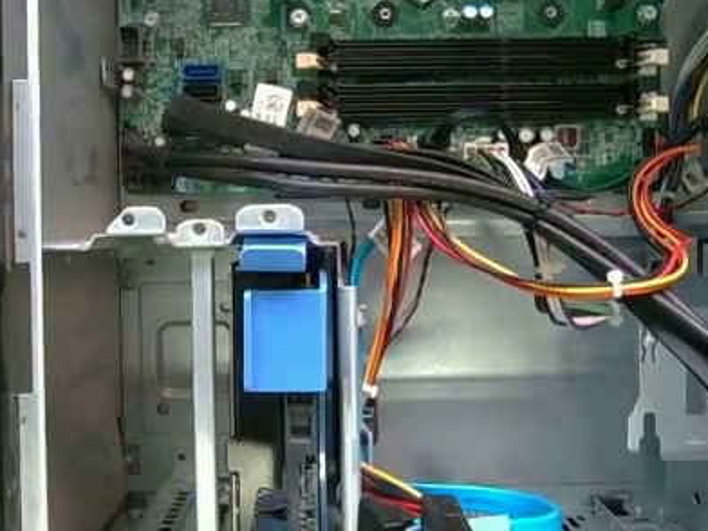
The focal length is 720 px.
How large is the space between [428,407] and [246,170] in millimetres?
155

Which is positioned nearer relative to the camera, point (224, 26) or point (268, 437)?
point (268, 437)

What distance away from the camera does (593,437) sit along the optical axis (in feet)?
1.144

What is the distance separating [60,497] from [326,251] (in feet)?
0.423

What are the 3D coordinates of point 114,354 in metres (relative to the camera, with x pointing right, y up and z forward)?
(-0.108, -0.040, 0.319)

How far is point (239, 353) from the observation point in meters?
0.184

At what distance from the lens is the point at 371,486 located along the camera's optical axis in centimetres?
23.7

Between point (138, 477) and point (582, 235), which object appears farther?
point (138, 477)

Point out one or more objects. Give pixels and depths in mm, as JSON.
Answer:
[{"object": "disk", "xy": [282, 333], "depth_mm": 182}]

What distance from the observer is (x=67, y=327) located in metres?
0.256

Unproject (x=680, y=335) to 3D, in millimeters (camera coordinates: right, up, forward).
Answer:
(109, -23, 245)

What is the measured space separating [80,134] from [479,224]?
0.183m

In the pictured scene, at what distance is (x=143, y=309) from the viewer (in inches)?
13.08

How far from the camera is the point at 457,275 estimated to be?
343mm

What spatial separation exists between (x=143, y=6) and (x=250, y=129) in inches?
4.32

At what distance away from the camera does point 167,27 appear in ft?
1.030

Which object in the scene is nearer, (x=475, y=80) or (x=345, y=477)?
(x=345, y=477)

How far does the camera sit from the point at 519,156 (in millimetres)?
312
